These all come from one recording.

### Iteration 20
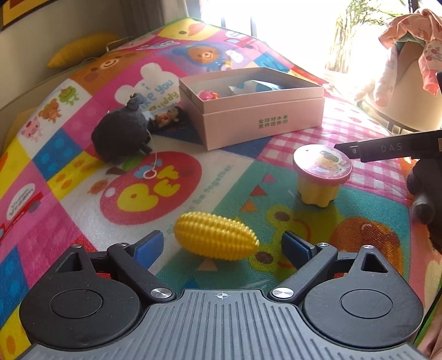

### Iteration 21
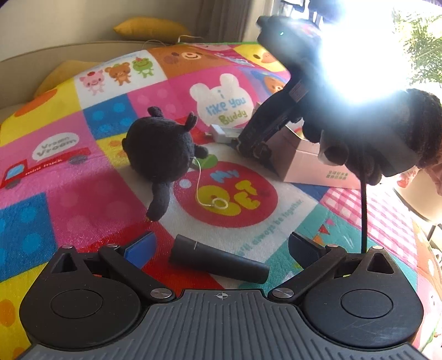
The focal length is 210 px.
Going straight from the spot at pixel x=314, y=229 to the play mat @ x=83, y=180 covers 272 millimetres.
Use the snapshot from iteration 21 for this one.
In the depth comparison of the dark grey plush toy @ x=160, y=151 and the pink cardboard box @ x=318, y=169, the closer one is the dark grey plush toy.
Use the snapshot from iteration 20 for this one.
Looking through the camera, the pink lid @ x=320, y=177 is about 148 millimetres away.
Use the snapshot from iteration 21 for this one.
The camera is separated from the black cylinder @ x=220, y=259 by 140 millimetres.
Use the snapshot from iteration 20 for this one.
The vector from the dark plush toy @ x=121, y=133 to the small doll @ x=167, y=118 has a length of 104 millimetres.
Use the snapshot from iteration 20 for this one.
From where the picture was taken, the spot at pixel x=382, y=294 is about 47 millimetres away.
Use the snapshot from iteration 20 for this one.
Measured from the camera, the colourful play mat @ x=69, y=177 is 266 millimetres away.
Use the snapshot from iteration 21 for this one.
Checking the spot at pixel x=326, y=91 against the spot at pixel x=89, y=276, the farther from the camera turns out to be the spot at pixel x=326, y=91.
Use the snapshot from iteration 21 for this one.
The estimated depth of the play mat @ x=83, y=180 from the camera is 200 millimetres.
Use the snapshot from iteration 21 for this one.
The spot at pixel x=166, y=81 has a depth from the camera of 394 millimetres.
